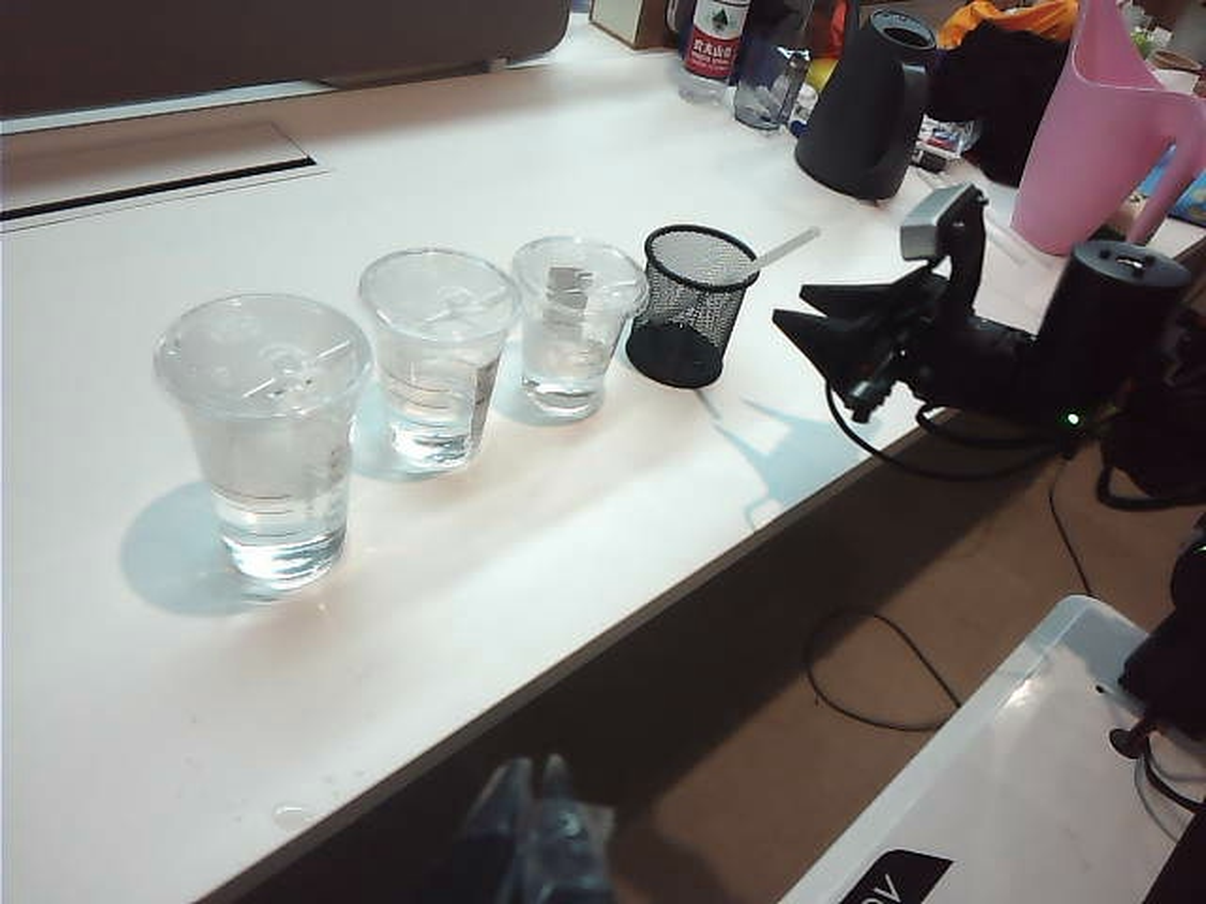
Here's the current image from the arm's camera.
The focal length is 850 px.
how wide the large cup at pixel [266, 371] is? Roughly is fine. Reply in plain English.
Around 0.08 metres, I'd say.
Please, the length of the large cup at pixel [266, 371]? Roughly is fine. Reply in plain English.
Looks like 0.15 metres.
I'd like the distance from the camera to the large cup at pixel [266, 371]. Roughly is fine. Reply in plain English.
Maybe 0.40 metres.
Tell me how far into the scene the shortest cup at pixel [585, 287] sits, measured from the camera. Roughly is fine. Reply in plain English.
I'd estimate 0.58 metres.
